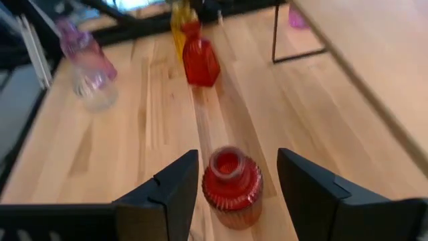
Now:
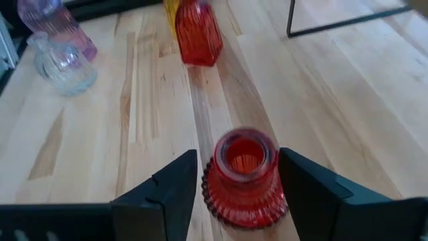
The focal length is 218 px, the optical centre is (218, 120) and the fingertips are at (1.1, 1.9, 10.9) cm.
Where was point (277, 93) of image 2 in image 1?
[262, 109]
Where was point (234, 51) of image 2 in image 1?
[229, 74]
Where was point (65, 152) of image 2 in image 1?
[95, 157]
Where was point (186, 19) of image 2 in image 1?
[191, 52]
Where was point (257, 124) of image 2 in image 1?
[245, 133]
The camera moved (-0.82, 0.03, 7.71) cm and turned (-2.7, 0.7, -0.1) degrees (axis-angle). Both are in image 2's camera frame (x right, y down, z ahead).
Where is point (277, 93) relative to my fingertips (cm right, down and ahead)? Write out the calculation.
Same point in image 1: (262, 109)
Lens distortion: small
Without the rotation = (262, 109) rotated by (2.7, -0.7, 0.1) degrees = (259, 99)
Parallax in x = 259 - 277 = -18 px
Pixels from centre = 259 - 218 = 41 px
Depth = (focal length * move right - pixels from centre * move ahead) / parallax = (218 * (-0.82) - 41 * 7.71) / (-18) = (-178.76 - 316.11) / (-18) = -494.87 / (-18) = 27.5 cm
Right of the camera = (x - centre x) * depth / focal length = (277 - 218) * 27.5 / 218 = 7.4 cm
Down from the camera = (y - centre y) * depth / focal length = (93 - 120) * 27.5 / 218 = -3.4 cm
From the fingertips = (right, down, depth) - fingertips = (7.4, -3.4, 27.5) - (1.1, 1.9, 10.9) = (6.3, -5.3, 16.6) cm
Between the fingers? no
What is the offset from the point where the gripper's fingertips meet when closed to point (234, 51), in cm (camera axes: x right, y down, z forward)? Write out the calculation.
Same point in image 1: (229, 74)
Lens distortion: small, but the parallax is too slight for a reliable depth
Depth by eye ~ 34.2 cm
Right of the camera = (x - centre x) * depth / focal length = (234 - 218) * 34.2 / 218 = 2.5 cm
Down from the camera = (y - centre y) * depth / focal length = (51 - 120) * 34.2 / 218 = -10.8 cm
From the fingertips = (right, down, depth) - fingertips = (2.5, -10.8, 34.2) - (1.1, 1.9, 10.9) = (1.4, -12.7, 23.3) cm
Between the fingers? no
